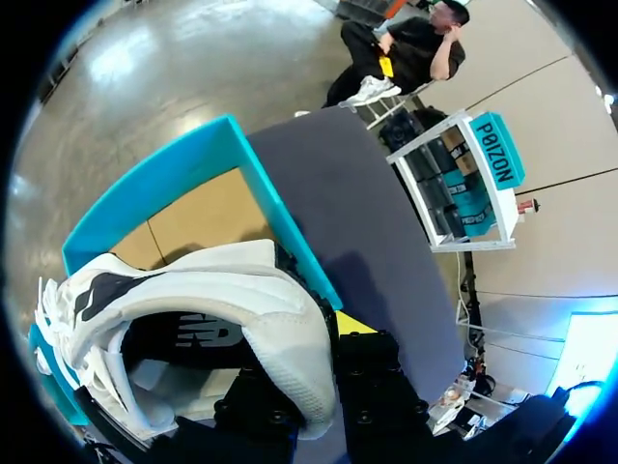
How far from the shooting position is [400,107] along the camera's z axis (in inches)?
44.98

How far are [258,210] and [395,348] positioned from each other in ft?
1.07

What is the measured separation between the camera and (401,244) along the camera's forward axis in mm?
448

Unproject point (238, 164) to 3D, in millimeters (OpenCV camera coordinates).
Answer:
(-152, -131, 327)

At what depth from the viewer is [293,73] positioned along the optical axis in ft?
4.20

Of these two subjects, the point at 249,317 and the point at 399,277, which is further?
the point at 399,277

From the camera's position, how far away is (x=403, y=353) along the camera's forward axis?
428mm

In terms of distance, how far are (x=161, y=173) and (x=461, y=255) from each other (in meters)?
2.10

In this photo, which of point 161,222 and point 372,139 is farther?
point 372,139

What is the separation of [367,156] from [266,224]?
0.28 meters

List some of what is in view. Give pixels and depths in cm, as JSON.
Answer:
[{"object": "shoebox", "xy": [155, 185], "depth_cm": 22.5}]

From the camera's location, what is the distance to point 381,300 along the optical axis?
0.42m

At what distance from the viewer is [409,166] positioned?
1285mm

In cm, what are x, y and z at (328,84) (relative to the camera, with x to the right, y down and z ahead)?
(5.1, -129.6, 136.9)

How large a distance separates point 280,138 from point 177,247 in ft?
0.97

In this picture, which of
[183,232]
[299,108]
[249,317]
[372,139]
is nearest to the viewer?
[249,317]

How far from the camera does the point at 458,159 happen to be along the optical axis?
3.010ft

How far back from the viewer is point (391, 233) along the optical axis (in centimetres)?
44.1
